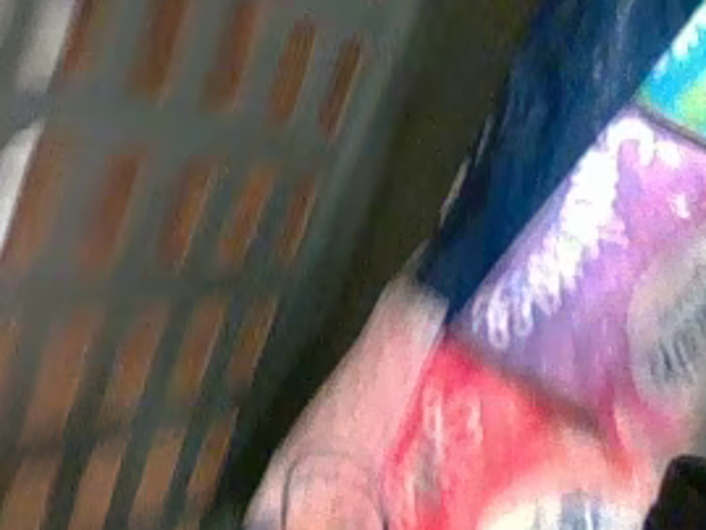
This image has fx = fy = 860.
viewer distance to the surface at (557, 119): 6.4 inches
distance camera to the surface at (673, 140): 6.1 inches
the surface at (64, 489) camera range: 7.4 inches
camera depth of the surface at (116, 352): 7.3 inches
